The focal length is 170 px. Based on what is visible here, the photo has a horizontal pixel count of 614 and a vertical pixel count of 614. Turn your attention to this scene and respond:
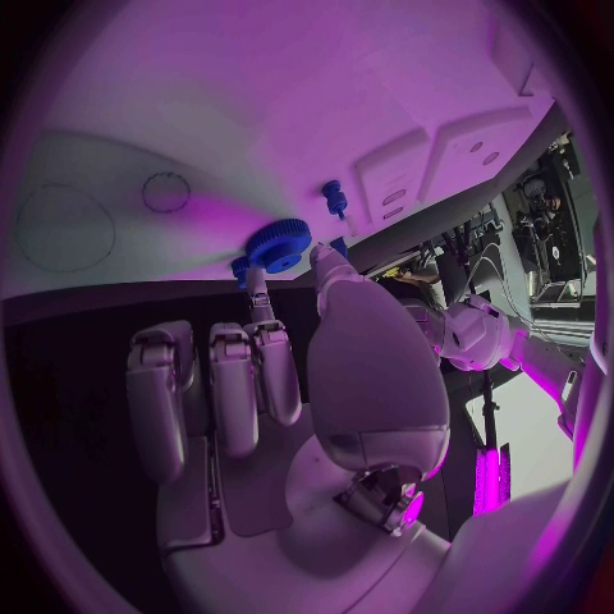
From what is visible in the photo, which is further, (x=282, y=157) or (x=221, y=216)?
(x=221, y=216)

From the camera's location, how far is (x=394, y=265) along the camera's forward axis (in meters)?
1.467

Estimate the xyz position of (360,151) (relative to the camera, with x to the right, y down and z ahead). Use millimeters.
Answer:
(35, -75, 84)

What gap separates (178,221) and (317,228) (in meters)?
0.125

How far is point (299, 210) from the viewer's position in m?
0.126

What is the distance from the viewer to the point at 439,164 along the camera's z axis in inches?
3.67

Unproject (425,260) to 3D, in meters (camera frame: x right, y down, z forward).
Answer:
(1.005, -0.305, 1.182)

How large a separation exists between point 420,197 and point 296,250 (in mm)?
153

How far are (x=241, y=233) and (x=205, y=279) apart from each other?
74 millimetres

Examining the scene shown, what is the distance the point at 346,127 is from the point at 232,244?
4.23 inches

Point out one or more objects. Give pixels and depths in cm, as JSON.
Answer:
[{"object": "gear", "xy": [278, 244], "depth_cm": 13.9}, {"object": "small blue peg", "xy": [337, 195], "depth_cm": 10.6}]

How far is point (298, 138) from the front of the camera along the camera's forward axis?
0.066 metres

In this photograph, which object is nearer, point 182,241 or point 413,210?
point 182,241

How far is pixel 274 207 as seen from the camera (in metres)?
0.111

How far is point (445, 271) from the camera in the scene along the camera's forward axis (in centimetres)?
102.6

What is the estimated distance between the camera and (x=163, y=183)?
0.177ft

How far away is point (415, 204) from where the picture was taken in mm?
167

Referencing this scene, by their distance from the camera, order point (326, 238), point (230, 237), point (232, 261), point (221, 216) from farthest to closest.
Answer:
point (326, 238) → point (232, 261) → point (230, 237) → point (221, 216)
